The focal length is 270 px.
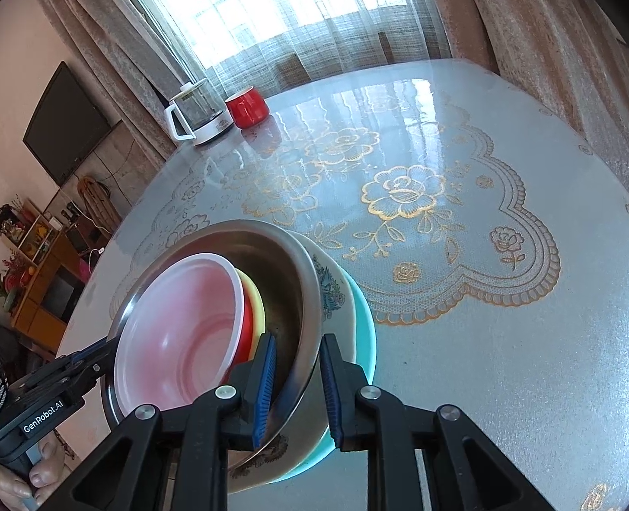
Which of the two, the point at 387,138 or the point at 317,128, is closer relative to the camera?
the point at 387,138

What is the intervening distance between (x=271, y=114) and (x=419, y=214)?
0.515m

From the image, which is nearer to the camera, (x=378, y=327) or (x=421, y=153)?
(x=378, y=327)

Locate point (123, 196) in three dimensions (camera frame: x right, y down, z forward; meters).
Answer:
(-1.319, -0.434, 1.480)

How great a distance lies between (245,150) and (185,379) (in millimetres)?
443

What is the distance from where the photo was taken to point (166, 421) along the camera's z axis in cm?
6.0

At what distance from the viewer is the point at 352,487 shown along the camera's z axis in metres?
0.114

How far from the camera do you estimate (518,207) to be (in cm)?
19.5

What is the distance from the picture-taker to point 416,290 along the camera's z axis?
187 millimetres

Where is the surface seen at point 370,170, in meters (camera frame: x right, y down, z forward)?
(0.066, -0.099, 0.298)

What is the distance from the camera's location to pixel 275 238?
15.4cm

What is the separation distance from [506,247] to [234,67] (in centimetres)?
112.7

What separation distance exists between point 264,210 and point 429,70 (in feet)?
1.843

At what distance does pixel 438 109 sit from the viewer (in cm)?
35.2

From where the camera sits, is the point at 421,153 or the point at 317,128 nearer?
the point at 421,153

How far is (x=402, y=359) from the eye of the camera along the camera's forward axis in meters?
0.159

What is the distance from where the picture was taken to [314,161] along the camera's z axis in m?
0.357

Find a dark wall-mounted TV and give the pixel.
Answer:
[67, 126]
